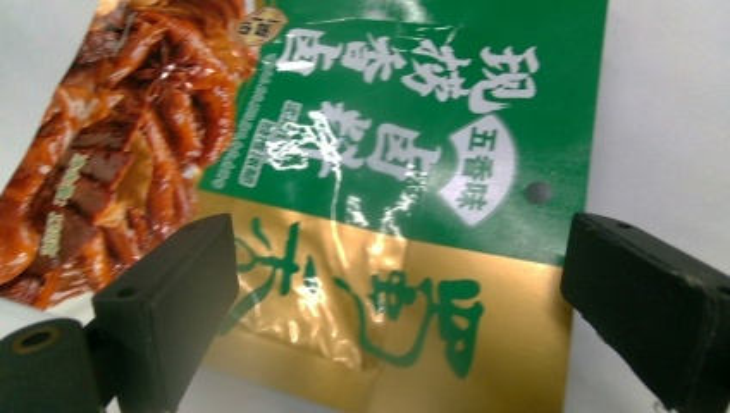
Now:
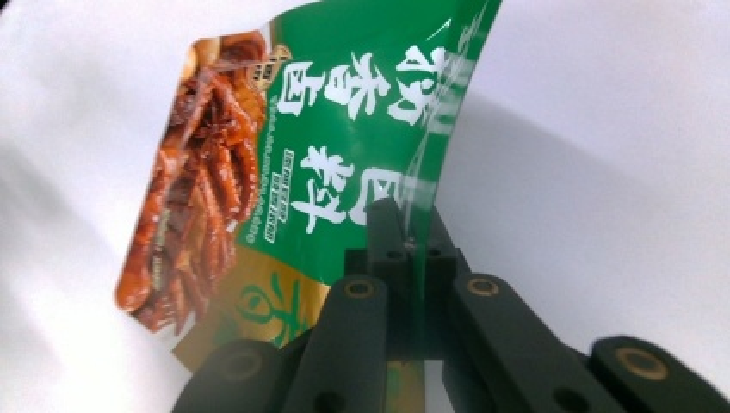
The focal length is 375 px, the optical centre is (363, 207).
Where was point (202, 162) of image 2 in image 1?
[147, 105]
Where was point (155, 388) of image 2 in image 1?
hidden
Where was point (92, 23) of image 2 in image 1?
out of view
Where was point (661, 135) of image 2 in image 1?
[638, 84]
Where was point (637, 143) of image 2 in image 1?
[617, 92]
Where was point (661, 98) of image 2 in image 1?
[634, 53]
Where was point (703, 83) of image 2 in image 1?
[669, 40]
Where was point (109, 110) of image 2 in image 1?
[33, 61]
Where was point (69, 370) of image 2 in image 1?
out of view
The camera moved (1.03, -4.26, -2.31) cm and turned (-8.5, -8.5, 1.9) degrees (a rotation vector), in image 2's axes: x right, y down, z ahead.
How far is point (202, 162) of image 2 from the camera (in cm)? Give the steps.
In image 1: (147, 105)
Lens distortion: small
Without the rotation = (147, 105) rotated by (8.5, 8.5, -1.9) degrees = (203, 58)
Disparity in y = 58 - 162 = -104 px
Pixels from centre = 58 - 207 = -149 px
Depth = (focal length * move down - pixels from centre * move ahead) / disparity = (375 * (-4.26) - (-149) * (-2.31)) / (-104) = (-1597.5 - 344.19) / (-104) = -1941.69 / (-104) = 18.7 cm
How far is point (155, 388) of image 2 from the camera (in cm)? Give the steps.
In image 1: hidden, so can't triangulate
Estimated depth: about 19.1 cm
